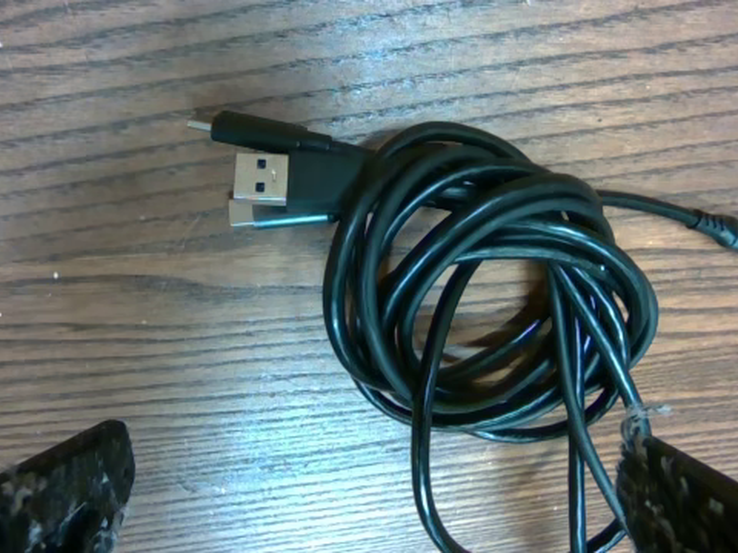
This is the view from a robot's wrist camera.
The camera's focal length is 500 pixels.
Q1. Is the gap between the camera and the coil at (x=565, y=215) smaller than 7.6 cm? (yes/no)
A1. No

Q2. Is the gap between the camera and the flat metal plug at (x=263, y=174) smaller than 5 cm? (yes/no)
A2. No

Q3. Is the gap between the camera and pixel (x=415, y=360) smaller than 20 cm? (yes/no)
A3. Yes

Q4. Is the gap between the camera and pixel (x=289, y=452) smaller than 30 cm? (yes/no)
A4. Yes

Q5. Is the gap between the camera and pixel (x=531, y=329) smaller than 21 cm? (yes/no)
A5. Yes

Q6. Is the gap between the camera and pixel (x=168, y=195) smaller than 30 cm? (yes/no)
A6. Yes

